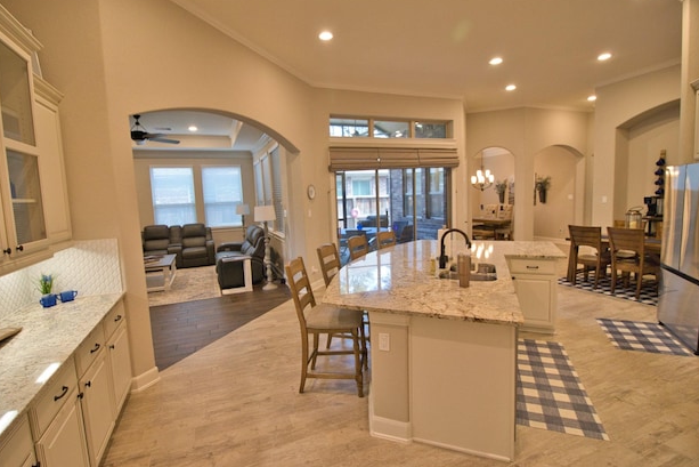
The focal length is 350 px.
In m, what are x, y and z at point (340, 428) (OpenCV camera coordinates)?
(-0.06, 1.30, 2.34)

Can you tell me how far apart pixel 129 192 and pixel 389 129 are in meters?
4.73

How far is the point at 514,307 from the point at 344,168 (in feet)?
14.0

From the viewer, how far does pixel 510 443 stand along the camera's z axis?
1.97m

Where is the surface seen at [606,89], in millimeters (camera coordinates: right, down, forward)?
(4464, -2499, 6121)

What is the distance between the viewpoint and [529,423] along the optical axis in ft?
7.52

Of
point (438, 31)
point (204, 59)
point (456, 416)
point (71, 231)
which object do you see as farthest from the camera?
point (438, 31)

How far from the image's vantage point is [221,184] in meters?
9.93

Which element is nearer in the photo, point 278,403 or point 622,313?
point 278,403

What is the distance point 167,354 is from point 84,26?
9.65ft

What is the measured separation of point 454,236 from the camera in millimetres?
5095

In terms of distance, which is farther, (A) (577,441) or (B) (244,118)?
(B) (244,118)

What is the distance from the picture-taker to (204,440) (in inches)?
90.2

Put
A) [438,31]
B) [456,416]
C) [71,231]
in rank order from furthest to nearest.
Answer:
[438,31] → [71,231] → [456,416]

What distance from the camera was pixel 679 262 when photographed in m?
3.37

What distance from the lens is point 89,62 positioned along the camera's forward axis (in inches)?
103

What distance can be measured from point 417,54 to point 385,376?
13.9ft

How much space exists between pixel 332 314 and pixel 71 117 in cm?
244

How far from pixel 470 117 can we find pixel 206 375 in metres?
7.36

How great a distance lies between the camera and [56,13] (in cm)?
252

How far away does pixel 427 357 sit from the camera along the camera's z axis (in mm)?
2059

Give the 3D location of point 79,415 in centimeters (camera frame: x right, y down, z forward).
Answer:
(-138, 92, 179)

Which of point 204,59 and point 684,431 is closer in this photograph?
point 684,431
